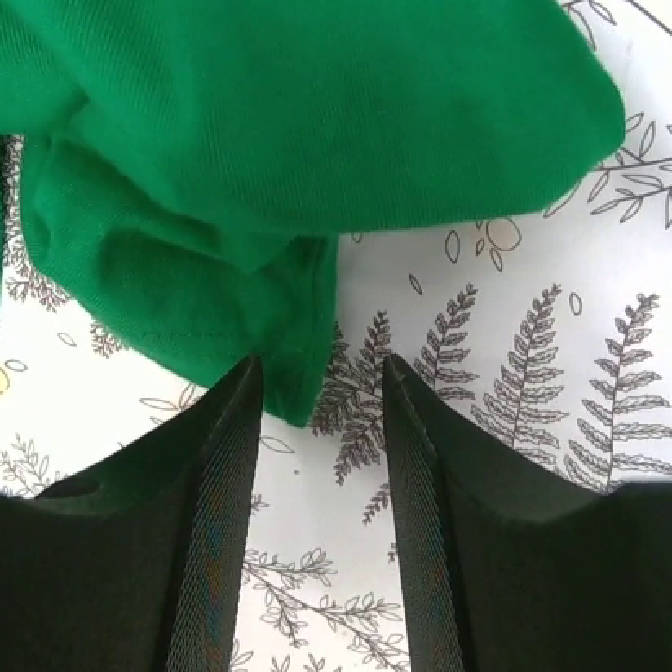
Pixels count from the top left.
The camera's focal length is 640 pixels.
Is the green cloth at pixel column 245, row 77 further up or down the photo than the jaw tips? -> up
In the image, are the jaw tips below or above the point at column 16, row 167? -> below
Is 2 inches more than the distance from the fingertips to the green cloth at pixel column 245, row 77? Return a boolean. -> false
